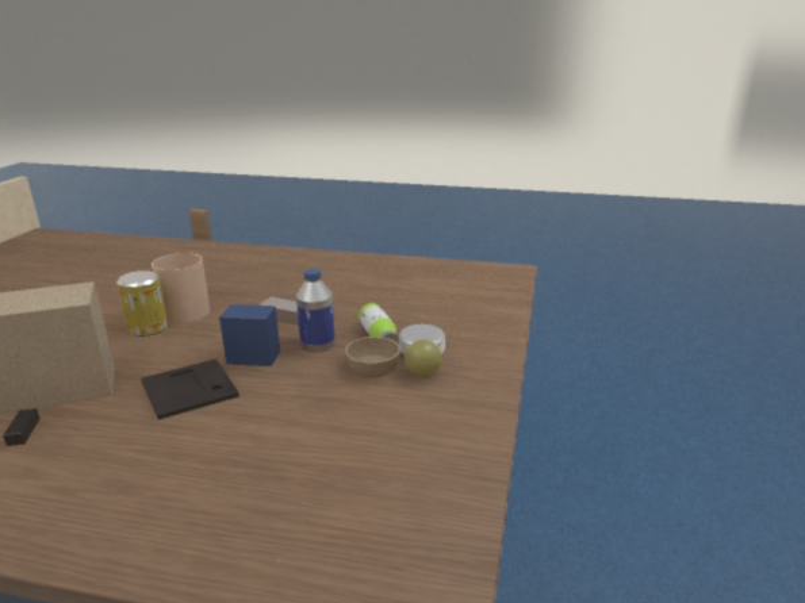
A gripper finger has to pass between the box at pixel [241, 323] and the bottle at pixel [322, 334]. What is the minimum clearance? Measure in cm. 4 centimetres
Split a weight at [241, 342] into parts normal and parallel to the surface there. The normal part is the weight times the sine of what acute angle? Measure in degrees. 0°
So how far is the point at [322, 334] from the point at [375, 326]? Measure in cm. 10 centimetres
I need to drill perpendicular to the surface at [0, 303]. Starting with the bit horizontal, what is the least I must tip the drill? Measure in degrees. 90°
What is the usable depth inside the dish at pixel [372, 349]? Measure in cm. 3 centimetres
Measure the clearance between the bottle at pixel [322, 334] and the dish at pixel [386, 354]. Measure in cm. 6 centimetres
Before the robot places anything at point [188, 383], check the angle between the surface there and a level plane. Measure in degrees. 1°
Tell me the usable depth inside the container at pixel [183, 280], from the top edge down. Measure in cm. 11 centimetres
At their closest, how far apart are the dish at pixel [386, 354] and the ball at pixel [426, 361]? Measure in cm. 1 centimetre
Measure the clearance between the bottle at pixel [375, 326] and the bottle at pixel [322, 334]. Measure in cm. 6 centimetres
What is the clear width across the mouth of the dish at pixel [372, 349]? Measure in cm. 9 centimetres
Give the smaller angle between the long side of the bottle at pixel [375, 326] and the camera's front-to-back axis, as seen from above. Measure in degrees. 20°
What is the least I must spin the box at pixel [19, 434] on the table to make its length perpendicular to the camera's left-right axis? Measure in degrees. 9°
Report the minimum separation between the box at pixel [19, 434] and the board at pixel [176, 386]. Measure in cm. 15 centimetres
